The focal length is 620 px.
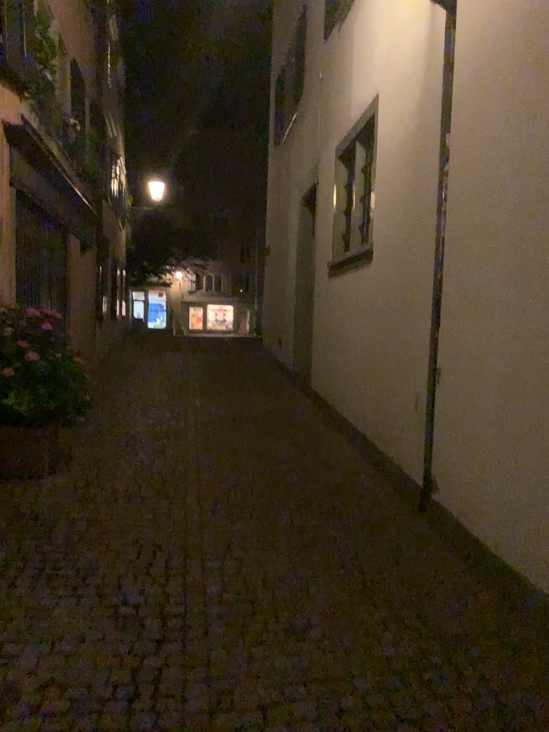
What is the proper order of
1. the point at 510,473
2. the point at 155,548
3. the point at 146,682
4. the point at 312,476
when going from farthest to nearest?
the point at 312,476 → the point at 155,548 → the point at 510,473 → the point at 146,682

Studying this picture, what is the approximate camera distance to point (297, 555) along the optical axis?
3.57 m

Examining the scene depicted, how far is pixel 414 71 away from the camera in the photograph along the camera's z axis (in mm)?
4365

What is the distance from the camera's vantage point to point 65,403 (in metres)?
4.80

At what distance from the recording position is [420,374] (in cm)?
415

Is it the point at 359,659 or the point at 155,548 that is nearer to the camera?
the point at 359,659

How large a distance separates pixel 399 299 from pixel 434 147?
1.10 m

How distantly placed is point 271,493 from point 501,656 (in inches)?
86.1

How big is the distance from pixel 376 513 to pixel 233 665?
71.7 inches

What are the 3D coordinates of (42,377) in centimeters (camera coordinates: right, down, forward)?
(-174, 9, 465)

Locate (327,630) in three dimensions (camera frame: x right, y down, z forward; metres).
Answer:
(0.23, 1.18, 2.77)

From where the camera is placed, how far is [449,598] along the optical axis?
120 inches

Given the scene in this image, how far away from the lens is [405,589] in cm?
314

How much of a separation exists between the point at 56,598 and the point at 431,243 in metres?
3.05

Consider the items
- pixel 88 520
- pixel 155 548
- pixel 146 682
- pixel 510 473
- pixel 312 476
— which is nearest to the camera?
pixel 146 682

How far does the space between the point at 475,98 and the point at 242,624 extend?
3.01 meters

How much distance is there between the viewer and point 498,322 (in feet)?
10.3

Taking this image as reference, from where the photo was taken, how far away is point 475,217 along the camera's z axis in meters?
3.44

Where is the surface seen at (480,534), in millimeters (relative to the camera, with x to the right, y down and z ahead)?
(1091, 889, 3284)

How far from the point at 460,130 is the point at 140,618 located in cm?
314

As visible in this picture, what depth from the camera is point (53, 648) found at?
2.59m

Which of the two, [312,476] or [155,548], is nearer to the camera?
[155,548]

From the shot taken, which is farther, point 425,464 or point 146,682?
point 425,464
